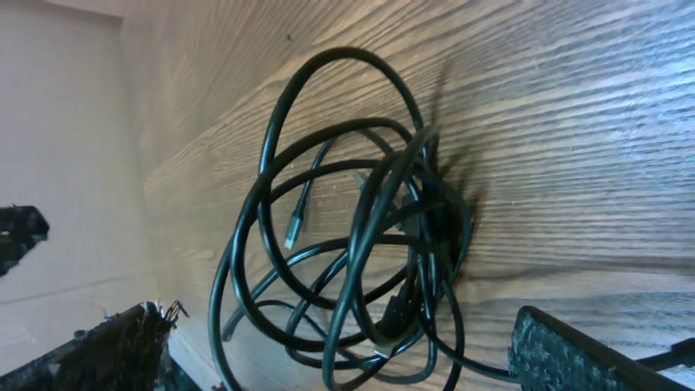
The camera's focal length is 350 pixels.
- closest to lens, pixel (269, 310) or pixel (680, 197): Pixel (680, 197)
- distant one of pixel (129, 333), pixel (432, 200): Pixel (432, 200)
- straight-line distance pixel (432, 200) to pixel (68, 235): 881 millimetres
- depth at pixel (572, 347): 70 millimetres
